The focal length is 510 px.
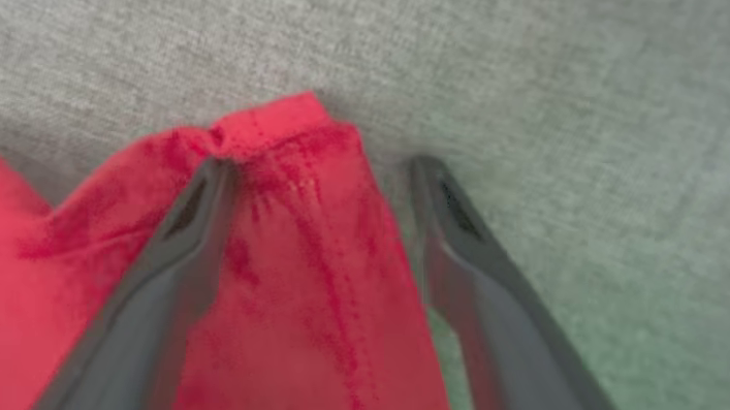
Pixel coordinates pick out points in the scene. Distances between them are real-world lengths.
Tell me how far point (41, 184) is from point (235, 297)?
4.9 cm

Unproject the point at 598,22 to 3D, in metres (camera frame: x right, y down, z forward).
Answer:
(0.040, -0.032, 0.087)

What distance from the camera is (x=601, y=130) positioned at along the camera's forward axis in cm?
9.3

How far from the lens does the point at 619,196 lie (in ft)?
0.320

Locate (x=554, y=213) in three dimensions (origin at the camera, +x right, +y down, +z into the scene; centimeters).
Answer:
(3.5, 0.1, 9.9)

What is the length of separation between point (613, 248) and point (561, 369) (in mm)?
40

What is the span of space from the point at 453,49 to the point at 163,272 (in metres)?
0.062

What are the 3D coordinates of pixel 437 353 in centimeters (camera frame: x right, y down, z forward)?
(1.5, 3.1, 11.2)

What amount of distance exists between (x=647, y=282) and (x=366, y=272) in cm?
5.4

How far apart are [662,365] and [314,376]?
0.071 meters

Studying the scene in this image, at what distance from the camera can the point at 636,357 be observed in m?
0.109

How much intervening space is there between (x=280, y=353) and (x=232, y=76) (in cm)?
5.9

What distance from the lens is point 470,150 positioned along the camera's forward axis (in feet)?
0.313

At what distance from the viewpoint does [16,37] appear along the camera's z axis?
0.298 feet

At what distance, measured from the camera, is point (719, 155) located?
3.72 inches

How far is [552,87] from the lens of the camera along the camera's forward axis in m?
0.091

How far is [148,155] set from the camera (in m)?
0.095

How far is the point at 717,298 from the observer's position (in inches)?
4.10
